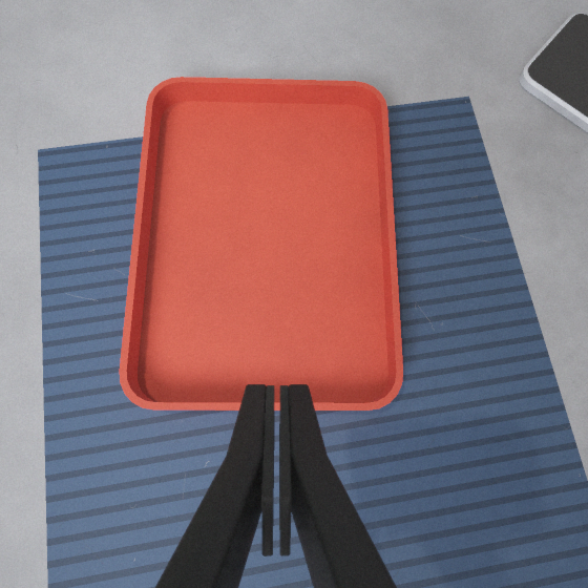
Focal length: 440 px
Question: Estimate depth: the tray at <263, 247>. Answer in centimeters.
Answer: 23.8

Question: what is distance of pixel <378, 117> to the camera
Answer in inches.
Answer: 9.9

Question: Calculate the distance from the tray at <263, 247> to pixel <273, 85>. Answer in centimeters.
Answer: 9.2

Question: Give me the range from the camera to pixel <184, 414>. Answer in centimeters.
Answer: 21.8

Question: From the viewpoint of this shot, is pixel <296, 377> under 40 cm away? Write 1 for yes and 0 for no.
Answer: 1

